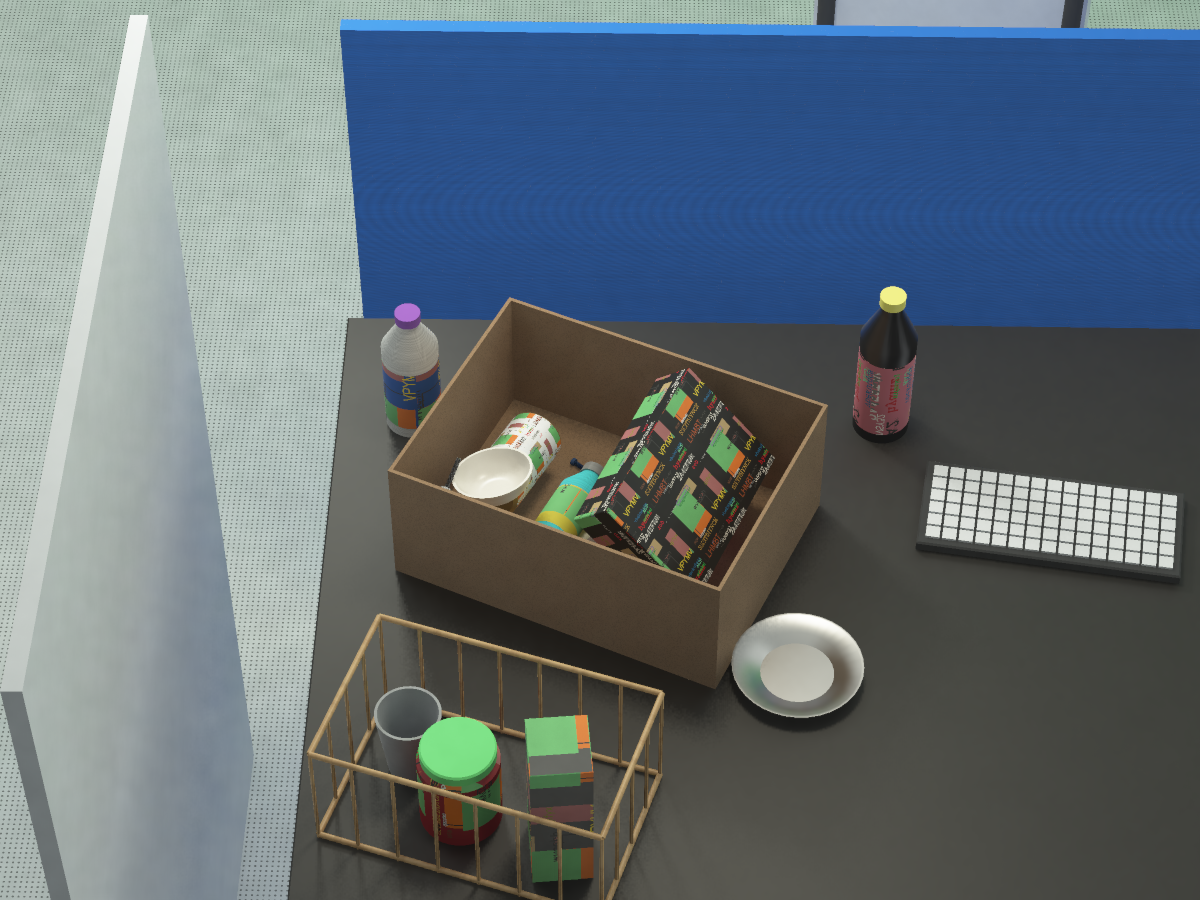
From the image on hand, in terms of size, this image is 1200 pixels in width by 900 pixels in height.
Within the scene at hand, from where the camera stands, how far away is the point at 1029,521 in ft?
11.22

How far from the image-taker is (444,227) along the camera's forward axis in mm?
3862

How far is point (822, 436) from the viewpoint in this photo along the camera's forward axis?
3.36m

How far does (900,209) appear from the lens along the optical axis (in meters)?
3.83

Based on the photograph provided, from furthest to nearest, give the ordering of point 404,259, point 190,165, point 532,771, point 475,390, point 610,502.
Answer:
point 190,165 → point 404,259 → point 475,390 → point 610,502 → point 532,771

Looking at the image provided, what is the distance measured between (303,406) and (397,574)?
4.859 feet

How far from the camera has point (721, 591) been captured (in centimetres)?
315.6

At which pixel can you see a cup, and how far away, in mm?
(405, 726), 3199 mm

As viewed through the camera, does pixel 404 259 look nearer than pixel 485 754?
No

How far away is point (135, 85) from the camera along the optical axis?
3.25 m

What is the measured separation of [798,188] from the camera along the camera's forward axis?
3801mm

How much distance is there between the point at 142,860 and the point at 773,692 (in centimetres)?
74.5

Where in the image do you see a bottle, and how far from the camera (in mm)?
(885, 371), 3432 mm

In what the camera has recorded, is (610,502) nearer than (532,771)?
No

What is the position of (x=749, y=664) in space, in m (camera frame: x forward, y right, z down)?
(3.286, 0.166, 0.238)

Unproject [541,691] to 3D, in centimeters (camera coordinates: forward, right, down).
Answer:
(315.6, -6.2, 25.7)

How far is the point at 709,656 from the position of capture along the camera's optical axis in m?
3.24

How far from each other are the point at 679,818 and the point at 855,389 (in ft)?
2.02

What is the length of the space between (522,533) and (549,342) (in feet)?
1.04
